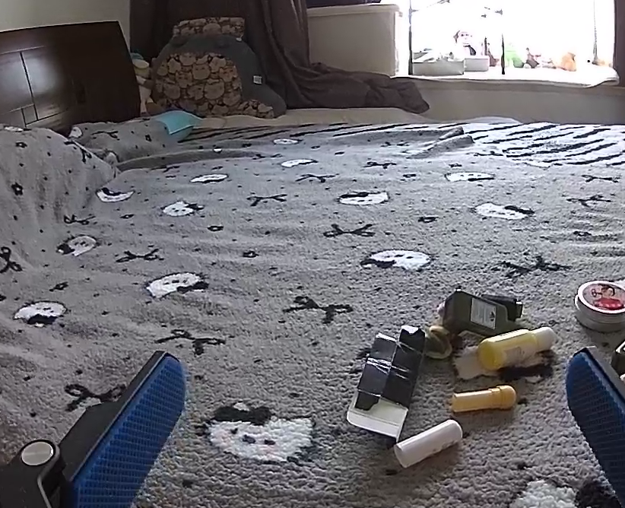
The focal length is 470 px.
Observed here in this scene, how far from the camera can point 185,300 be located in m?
0.604

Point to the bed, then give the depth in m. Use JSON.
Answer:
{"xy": [301, 204], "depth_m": 0.872}

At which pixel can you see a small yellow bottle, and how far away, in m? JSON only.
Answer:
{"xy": [483, 398], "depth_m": 0.367}

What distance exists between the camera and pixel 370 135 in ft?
4.294

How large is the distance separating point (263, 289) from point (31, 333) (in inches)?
12.95

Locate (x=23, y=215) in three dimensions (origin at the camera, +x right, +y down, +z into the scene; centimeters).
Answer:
(-58.2, -6.4, 80.9)

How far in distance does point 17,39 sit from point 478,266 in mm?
1466

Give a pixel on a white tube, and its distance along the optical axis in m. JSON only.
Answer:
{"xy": [426, 442], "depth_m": 0.330}

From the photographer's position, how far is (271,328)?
0.531 metres

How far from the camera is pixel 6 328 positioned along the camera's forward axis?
54.4 centimetres

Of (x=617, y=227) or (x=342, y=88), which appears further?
(x=342, y=88)

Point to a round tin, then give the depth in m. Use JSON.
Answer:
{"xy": [606, 303], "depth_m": 0.430}

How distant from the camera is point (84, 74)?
1472mm

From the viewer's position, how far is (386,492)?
312 mm

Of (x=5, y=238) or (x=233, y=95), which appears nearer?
(x=5, y=238)

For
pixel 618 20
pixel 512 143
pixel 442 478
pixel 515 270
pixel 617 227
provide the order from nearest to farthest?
pixel 442 478 < pixel 515 270 < pixel 617 227 < pixel 512 143 < pixel 618 20

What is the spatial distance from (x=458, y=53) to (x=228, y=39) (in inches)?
38.91

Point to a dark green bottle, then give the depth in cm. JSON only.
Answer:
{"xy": [480, 312], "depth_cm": 44.0}

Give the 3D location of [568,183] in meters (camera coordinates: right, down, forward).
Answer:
(0.500, -0.135, 0.817)

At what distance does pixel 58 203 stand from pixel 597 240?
1026mm

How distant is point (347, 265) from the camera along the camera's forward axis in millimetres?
644

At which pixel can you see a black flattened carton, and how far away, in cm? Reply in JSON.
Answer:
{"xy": [390, 378], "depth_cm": 37.9}

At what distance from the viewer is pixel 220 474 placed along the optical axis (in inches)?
13.44
